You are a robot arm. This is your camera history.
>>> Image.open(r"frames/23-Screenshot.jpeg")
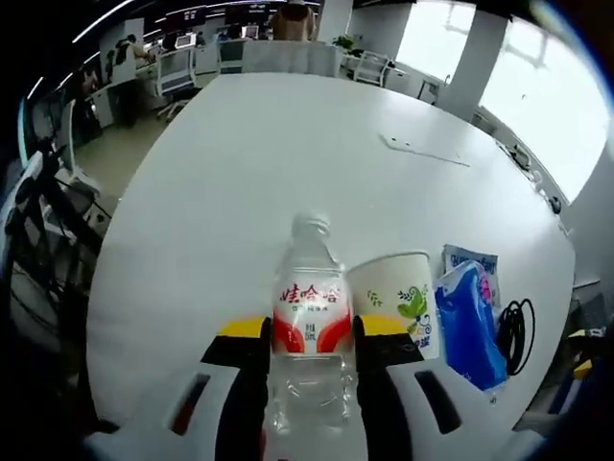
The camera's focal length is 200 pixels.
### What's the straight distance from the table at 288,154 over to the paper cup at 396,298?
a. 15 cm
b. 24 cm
b.

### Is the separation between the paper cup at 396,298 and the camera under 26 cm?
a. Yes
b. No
a.

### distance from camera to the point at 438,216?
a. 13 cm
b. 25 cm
b.

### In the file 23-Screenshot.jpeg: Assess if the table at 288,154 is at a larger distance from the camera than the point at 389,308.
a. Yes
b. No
a.

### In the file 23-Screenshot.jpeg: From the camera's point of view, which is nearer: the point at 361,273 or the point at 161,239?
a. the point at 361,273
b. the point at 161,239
a.

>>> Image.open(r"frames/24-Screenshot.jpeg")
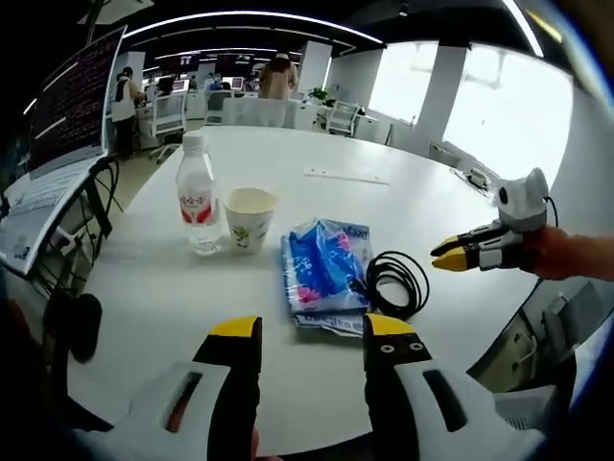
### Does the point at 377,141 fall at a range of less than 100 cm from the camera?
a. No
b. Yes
a.

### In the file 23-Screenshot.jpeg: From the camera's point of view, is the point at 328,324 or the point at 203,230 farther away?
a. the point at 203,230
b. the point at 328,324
a.

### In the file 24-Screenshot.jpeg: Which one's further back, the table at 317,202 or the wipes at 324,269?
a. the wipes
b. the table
b.

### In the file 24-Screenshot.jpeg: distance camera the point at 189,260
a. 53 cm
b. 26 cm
b.

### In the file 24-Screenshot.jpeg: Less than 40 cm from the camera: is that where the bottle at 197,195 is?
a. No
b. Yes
b.

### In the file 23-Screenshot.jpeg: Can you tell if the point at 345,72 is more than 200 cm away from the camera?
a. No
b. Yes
b.

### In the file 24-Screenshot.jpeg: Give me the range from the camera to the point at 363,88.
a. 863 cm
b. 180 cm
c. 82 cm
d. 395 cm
d.

